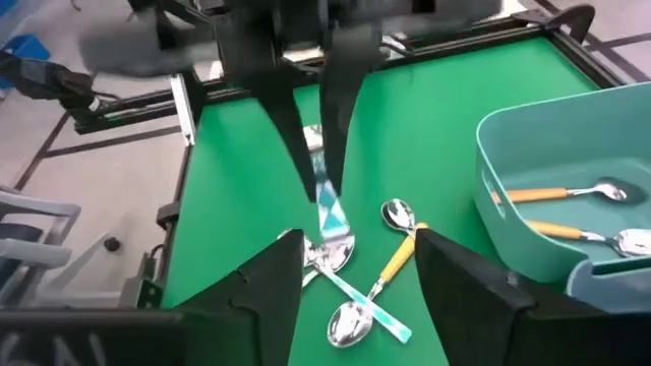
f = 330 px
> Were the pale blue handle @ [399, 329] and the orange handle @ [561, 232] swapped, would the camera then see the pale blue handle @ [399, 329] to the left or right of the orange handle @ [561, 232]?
right
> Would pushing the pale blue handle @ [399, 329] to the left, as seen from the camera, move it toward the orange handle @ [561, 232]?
no
